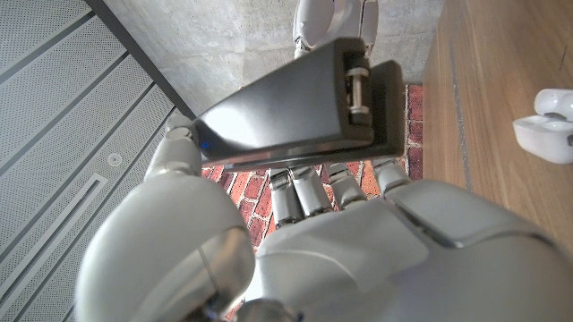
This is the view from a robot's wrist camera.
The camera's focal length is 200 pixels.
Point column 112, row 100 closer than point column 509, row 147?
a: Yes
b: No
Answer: b
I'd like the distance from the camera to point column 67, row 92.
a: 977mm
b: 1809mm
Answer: a
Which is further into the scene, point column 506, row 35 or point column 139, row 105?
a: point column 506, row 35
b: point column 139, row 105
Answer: b
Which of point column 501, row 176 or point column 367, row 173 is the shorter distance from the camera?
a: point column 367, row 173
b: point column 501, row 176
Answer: b
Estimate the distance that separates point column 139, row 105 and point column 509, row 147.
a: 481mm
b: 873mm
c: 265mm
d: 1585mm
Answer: d
